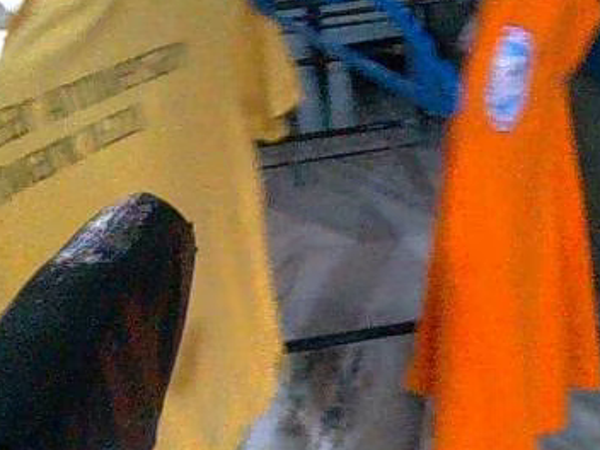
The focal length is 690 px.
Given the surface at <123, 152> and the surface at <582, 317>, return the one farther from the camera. surface at <582, 317>
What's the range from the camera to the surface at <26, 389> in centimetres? 6.4
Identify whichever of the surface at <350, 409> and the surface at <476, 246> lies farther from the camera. surface at <350, 409>
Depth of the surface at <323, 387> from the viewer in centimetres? 109.1
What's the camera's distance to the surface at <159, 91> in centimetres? 56.6
